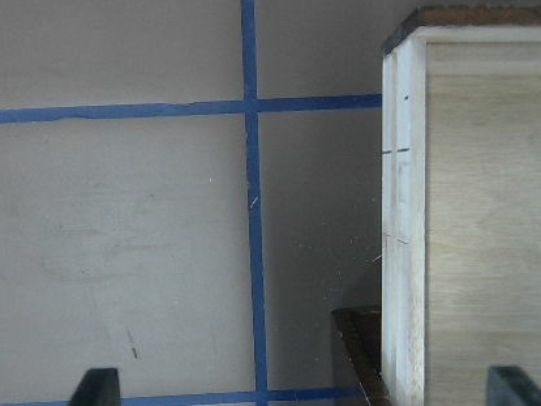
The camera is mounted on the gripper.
Query: In this image, is pixel [85, 176] over 200 mm away from the camera?
Result: yep
Query: Judging from the image, how far is pixel [230, 346] from pixel [402, 12]? Report lengths in millimetres.
Result: approx. 289 mm
Query: Estimate the distance between the camera and pixel [230, 346]. Report lengths in millimetres.
Result: approx. 491 mm
Query: I need the actual distance from pixel [222, 290] to pixel [131, 54], not the on-screen one. Report lengths in millimetres.
Result: approx. 193 mm
Query: What is the depth value of pixel [131, 54]? Report lengths in millimetres.
Result: approx. 449 mm
